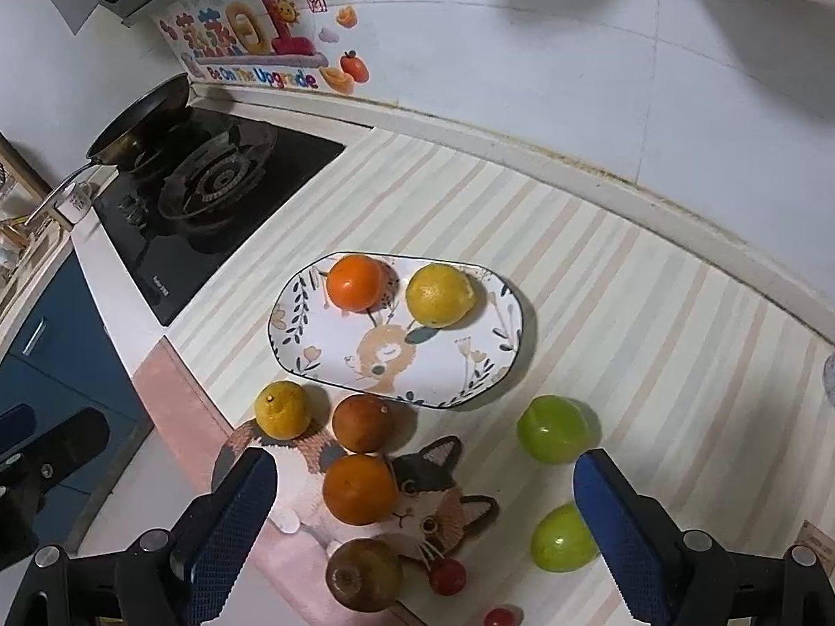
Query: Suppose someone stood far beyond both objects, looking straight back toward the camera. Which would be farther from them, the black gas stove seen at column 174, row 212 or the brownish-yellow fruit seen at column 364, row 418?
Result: the brownish-yellow fruit
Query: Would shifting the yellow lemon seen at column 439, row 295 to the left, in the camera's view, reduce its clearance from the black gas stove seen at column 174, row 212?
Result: yes
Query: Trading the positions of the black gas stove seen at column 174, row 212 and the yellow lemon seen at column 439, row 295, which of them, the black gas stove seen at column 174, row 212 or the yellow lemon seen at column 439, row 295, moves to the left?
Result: the yellow lemon
